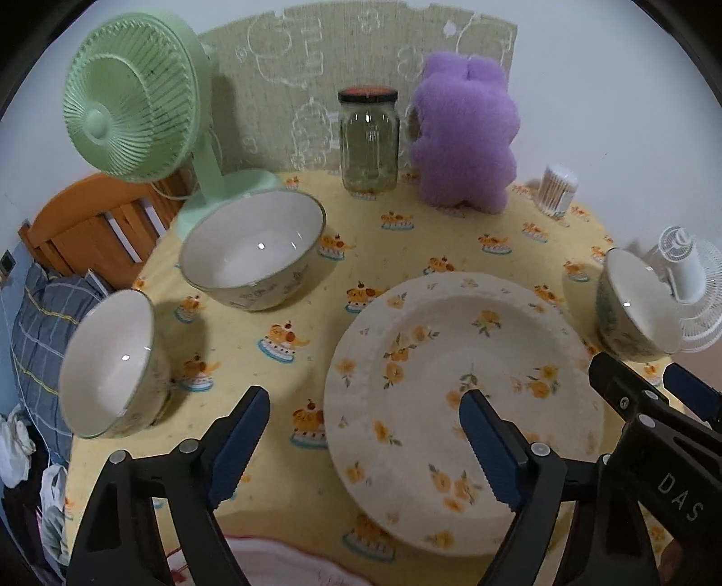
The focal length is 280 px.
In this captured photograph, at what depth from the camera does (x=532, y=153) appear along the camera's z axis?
1.090 ft

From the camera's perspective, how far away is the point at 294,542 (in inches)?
5.17

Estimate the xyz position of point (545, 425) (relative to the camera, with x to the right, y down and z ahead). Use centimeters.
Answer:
(13.4, 8.2, 16.0)

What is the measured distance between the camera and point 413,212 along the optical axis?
315mm

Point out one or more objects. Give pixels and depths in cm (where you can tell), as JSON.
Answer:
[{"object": "red-patterned plate", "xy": [280, 561]}, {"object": "floral plate", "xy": [428, 405], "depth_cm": 18.1}, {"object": "green fan", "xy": [136, 104]}, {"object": "yellow tablecloth", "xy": [406, 253], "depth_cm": 27.5}]

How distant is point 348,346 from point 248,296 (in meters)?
0.08

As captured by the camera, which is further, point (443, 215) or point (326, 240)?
point (443, 215)

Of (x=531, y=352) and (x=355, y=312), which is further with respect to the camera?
(x=355, y=312)

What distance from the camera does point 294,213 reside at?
22.8 cm

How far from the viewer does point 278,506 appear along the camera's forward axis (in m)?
0.15

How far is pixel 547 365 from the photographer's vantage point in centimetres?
18.0

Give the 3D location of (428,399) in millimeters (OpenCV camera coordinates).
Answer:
(45, 59, 183)

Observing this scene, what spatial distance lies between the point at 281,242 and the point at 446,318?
6.27 inches

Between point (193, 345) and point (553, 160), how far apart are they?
564 mm

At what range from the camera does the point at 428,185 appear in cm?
30.9

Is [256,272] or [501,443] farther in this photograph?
[256,272]

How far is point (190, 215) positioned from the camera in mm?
312

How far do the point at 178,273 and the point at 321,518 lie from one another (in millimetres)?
291
